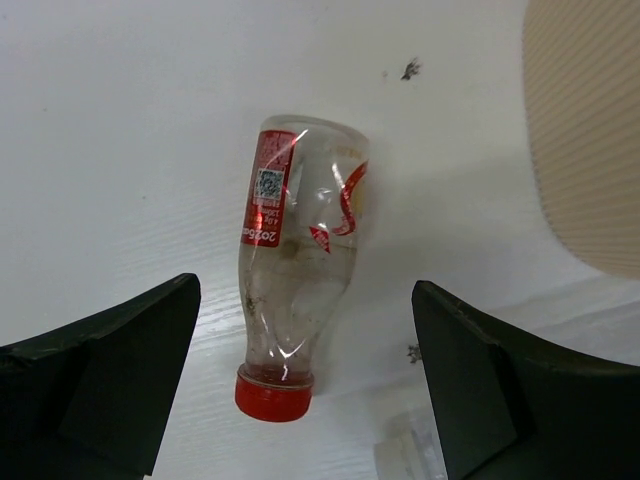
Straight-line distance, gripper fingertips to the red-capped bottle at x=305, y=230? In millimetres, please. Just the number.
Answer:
44
